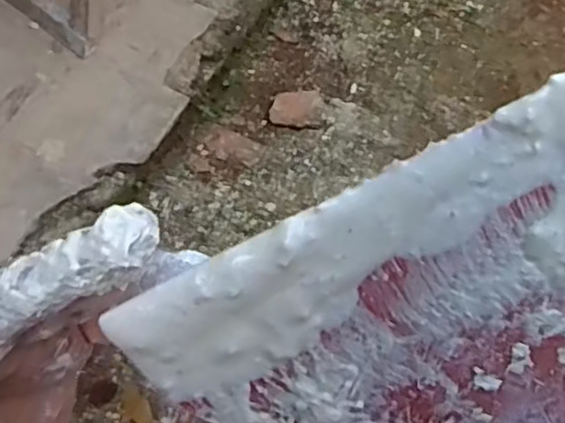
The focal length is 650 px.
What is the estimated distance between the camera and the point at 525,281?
11.9 centimetres

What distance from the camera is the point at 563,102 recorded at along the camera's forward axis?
0.10 meters

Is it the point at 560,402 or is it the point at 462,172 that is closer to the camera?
the point at 462,172

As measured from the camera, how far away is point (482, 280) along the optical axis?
11.8 cm

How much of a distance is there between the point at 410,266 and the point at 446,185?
17 mm

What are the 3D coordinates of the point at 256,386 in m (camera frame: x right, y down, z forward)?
(-0.004, 0.032, 0.126)

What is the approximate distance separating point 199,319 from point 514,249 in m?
0.06

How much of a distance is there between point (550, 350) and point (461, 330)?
2.1cm

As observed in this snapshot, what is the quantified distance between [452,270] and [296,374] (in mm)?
35

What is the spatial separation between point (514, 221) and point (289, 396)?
54 millimetres

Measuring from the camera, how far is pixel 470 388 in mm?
133

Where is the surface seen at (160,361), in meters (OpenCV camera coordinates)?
(-0.021, 0.026, 0.119)

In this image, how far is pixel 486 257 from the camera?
11.6 centimetres

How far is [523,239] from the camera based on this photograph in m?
0.11

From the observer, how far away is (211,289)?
0.11m

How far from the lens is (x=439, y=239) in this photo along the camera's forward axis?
0.370ft

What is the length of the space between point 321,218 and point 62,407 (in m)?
0.13

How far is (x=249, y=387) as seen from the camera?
0.13 meters

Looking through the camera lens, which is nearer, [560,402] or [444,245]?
[444,245]

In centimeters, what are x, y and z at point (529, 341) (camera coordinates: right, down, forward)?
(4.9, 2.5, 12.7)

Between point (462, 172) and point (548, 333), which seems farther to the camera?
point (548, 333)
